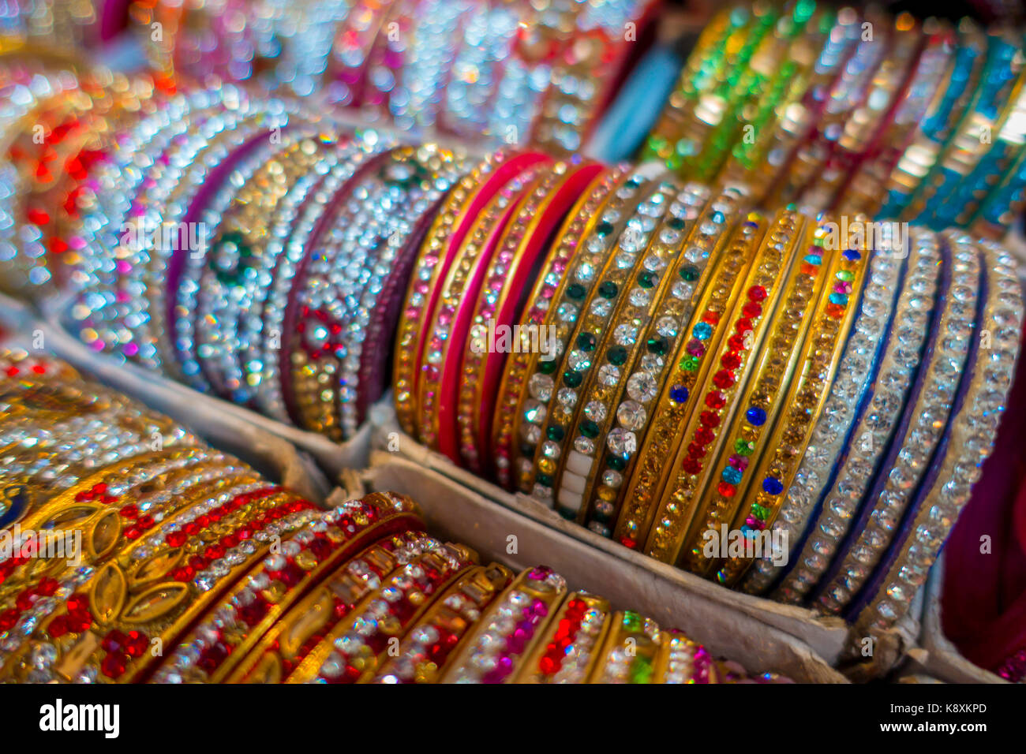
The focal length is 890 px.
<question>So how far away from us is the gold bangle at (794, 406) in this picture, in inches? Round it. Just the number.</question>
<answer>6</answer>
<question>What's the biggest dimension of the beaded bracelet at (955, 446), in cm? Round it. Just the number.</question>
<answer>6</answer>
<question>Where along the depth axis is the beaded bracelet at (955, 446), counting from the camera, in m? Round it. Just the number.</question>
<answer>0.14</answer>
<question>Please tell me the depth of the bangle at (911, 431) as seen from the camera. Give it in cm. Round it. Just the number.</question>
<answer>15</answer>
